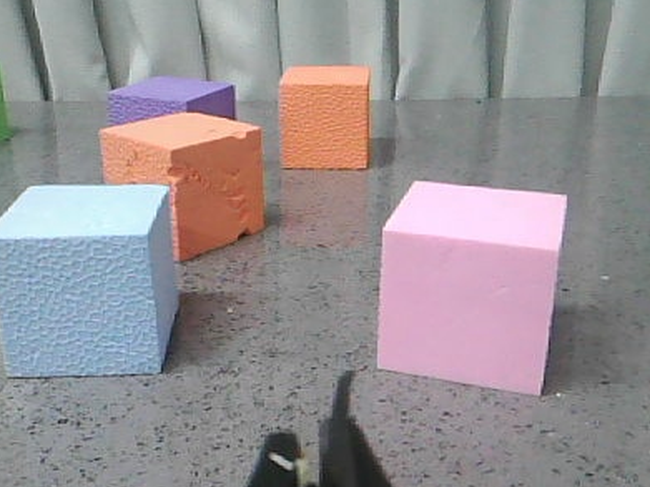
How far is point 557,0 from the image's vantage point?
73.9 centimetres

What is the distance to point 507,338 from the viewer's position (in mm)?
299

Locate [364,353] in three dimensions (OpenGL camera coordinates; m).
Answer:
(0.016, -0.045, -0.334)

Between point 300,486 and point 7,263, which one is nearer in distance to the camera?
point 300,486

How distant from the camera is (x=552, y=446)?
27.6 centimetres

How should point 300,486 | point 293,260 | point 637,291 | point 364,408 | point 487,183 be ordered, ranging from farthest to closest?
point 487,183, point 293,260, point 637,291, point 364,408, point 300,486

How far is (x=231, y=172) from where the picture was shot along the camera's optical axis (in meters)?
0.430

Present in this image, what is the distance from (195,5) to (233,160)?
36.9 cm

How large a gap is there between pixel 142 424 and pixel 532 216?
0.531 feet

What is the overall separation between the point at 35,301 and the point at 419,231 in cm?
14.5

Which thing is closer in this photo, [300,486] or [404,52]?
[300,486]

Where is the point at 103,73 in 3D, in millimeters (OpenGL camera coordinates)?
(-207, 158, -766)

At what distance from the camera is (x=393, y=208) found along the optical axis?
1.621ft

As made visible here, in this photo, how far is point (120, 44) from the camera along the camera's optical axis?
763 mm

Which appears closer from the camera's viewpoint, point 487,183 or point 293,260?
point 293,260

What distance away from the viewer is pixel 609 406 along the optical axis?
0.298 metres

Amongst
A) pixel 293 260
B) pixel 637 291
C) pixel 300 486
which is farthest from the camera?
pixel 293 260

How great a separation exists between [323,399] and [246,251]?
147mm

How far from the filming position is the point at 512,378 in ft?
0.997

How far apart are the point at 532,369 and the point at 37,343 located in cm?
18.6

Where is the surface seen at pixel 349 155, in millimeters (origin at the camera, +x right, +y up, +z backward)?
(17, 60, -564)

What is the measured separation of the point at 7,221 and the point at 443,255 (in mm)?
164

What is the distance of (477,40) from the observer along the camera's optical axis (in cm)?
75.1
